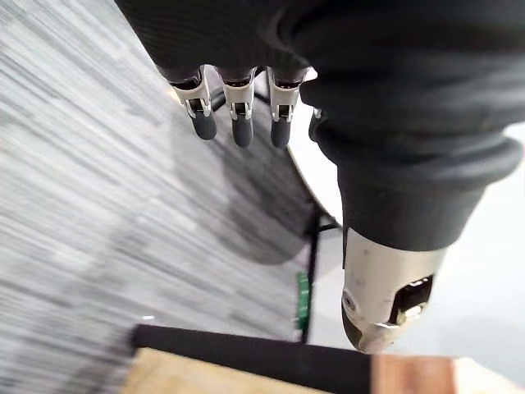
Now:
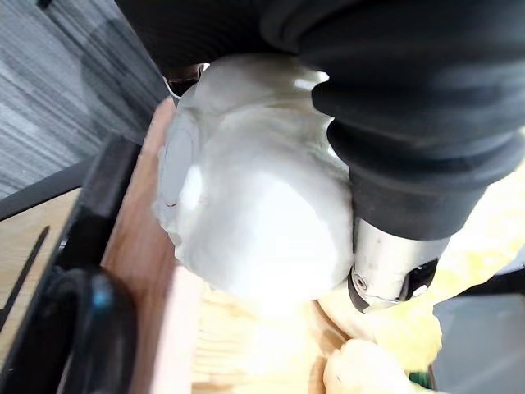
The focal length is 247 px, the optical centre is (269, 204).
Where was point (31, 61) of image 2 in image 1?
[188, 179]
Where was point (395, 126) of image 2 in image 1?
on the gripper
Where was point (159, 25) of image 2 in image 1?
on the gripper
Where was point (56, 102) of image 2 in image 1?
[204, 206]
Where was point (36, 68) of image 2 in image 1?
[191, 183]
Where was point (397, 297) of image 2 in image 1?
on the gripper
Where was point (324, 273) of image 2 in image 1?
out of view
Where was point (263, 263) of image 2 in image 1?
out of view
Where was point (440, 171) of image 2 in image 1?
on the gripper
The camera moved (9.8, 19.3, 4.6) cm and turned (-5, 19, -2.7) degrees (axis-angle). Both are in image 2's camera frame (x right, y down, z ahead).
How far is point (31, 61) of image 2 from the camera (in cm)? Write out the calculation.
In image 1: (188, 179)
Lens distortion: small
With the camera's turn undone = (188, 179) rotated by (5, -19, 2.7) degrees = (82, 143)
Parallax in y = 143 - 61 = 82 px
Pixels from centre = 143 - 204 = -61 px
Depth = (focal length · move down - pixels from centre · move ahead) / parallax = (247 · 19.3 - (-61) · 4.6) / 82 = (4767.1 - (-280.6)) / 82 = 5047.7 / 82 = 61.6 cm
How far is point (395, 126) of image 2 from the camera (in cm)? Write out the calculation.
In image 1: it moves with the camera, so can't triangulate
Depth ≈ 5.1 cm
